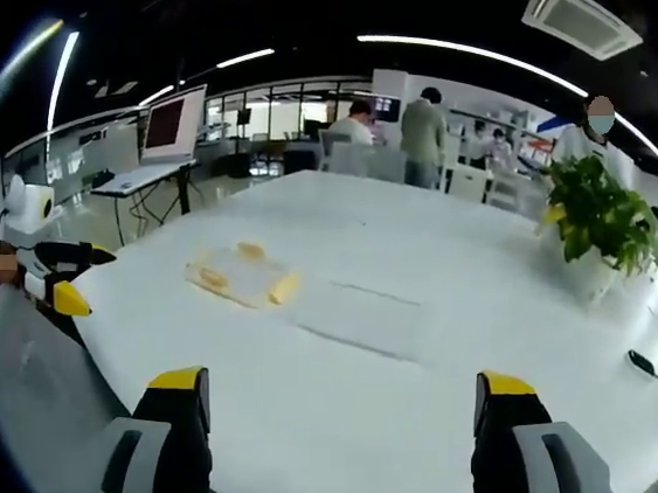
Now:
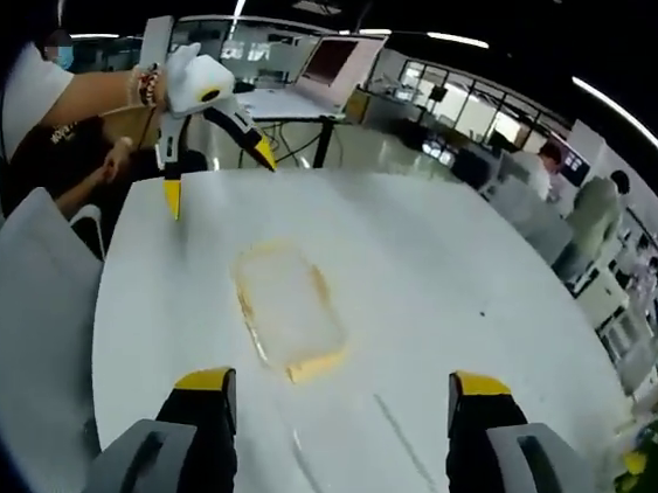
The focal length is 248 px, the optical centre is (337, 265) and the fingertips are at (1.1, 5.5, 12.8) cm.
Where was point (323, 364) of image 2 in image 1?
[290, 284]
